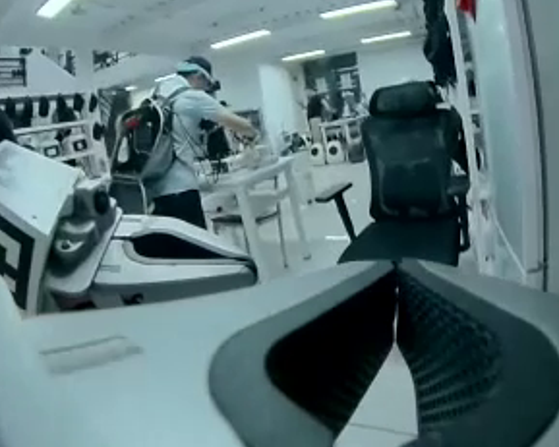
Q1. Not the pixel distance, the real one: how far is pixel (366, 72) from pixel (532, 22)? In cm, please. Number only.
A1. 333.8

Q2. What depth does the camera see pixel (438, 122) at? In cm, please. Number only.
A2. 117.2

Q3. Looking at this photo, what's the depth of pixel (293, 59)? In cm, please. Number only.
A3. 366.6

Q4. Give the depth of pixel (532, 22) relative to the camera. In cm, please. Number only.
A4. 30.1

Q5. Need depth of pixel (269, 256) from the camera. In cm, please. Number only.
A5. 253.0

